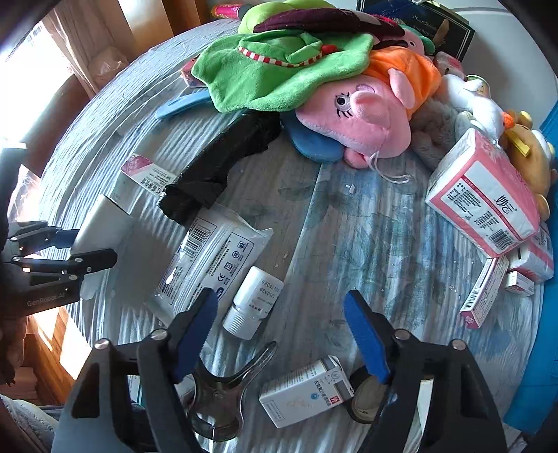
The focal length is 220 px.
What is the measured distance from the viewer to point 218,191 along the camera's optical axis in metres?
0.175

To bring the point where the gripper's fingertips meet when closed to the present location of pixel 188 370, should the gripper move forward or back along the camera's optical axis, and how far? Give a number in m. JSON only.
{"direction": "back", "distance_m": 0.062}

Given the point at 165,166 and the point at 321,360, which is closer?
the point at 321,360

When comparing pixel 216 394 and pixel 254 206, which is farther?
pixel 254 206

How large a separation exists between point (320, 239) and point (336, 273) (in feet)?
0.105

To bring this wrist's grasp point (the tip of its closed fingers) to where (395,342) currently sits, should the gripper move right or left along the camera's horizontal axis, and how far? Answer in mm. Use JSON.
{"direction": "right", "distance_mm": 44}

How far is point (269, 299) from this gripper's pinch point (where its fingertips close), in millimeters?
23

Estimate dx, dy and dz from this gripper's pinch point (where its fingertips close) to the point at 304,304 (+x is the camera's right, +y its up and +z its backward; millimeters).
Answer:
(19, -19, -37)

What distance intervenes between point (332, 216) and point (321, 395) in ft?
0.485

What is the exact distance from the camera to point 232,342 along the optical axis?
15.5 centimetres

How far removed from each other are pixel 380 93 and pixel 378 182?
0.090 metres

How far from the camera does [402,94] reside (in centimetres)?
14.2

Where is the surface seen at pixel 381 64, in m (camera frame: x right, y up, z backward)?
(0.103, 0.174, -0.147)

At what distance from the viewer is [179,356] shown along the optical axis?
0.064 meters

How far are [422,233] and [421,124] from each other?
128 mm

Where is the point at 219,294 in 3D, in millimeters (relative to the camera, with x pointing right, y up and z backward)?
(-45, -44, -150)

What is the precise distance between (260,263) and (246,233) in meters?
0.028

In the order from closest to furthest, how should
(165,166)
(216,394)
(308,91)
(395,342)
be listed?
(395,342)
(216,394)
(308,91)
(165,166)

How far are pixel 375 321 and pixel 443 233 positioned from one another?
0.550 feet

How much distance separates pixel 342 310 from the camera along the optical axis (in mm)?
164

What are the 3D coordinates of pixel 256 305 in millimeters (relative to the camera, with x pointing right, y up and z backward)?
(-16, -49, -145)

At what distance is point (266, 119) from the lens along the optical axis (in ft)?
0.642

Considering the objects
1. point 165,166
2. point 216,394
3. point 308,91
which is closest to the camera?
point 216,394

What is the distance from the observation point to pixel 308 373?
0.430ft

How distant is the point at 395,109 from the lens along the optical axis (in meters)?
0.148

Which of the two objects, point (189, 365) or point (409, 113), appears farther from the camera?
point (409, 113)

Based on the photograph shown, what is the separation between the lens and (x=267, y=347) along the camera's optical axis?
0.151 meters
